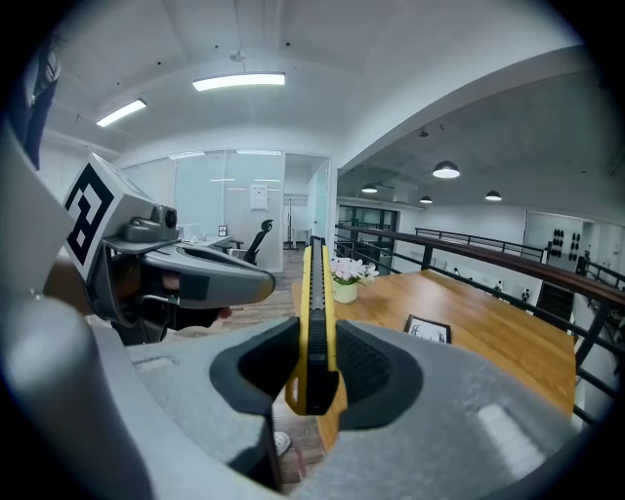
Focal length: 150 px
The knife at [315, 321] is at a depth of 0.11 metres.
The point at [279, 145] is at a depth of 2.45 metres.
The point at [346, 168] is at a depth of 2.71 metres.
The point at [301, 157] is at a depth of 2.81 metres.
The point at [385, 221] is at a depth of 6.77 metres.
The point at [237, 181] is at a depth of 2.42 metres.
